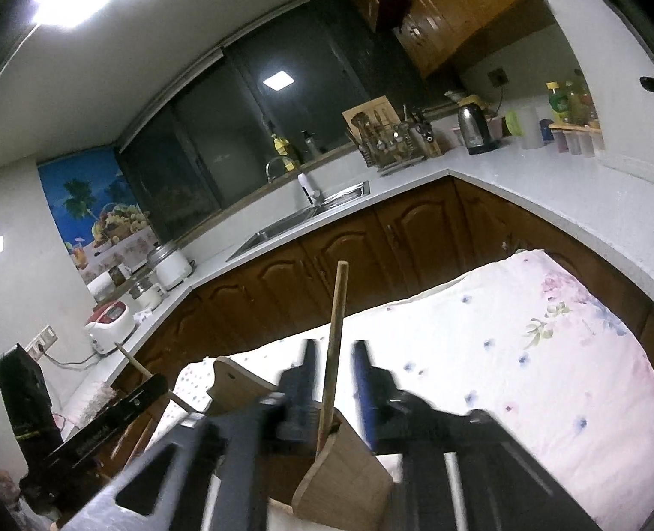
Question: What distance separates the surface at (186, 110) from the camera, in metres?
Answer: Approx. 1.611 metres

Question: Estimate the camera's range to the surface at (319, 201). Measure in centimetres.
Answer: Approx. 152.6 centimetres

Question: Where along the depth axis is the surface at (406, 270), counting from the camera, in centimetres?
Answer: Approx. 117.1 centimetres

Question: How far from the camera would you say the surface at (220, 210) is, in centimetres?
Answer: Approx. 188.4 centimetres

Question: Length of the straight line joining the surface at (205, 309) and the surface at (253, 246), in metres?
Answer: Approx. 0.482 metres

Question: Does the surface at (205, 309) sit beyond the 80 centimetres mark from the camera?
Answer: Yep

